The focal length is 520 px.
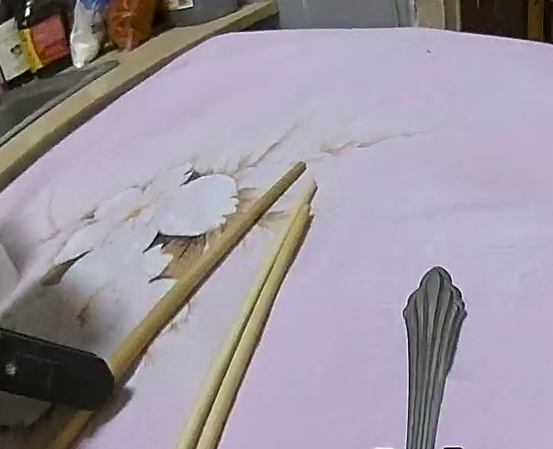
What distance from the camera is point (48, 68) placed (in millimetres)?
772

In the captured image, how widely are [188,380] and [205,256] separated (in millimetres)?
69

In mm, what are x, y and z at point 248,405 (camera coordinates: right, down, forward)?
(-10, 55, 155)

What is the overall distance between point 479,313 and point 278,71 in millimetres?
297

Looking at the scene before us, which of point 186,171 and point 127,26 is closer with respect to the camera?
point 186,171

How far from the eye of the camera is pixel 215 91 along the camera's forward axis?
16.08 inches

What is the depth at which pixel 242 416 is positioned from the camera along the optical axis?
15.3 centimetres

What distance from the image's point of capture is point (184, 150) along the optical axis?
0.331 metres

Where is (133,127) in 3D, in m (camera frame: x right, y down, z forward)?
(-0.115, -0.079, 0.402)

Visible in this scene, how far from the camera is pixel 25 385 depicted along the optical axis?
0.155 metres

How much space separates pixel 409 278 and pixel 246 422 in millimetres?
77

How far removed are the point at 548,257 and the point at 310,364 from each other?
9.5 cm

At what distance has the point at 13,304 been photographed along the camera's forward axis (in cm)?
24.6

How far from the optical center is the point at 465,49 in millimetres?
366

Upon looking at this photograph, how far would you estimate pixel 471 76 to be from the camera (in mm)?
324

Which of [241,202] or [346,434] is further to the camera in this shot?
[241,202]

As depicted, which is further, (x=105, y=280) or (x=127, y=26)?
(x=127, y=26)

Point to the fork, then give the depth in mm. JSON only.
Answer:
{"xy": [434, 342], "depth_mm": 153}
